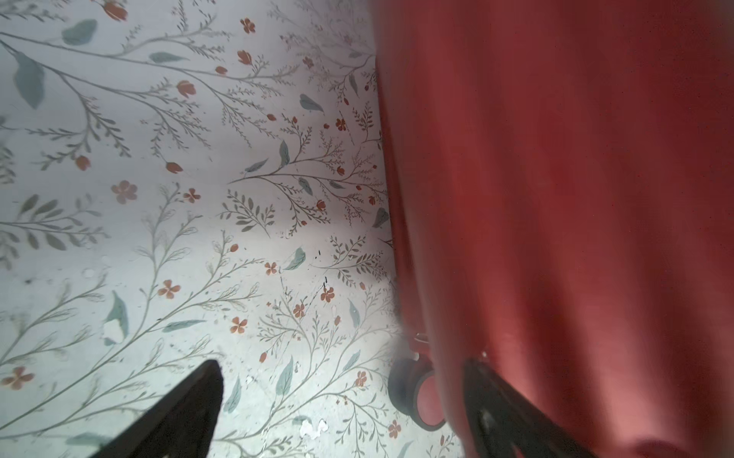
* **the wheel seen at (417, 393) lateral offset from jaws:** 0.08m right
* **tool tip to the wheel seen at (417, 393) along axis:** 0.11m
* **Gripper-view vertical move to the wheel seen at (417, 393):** Down
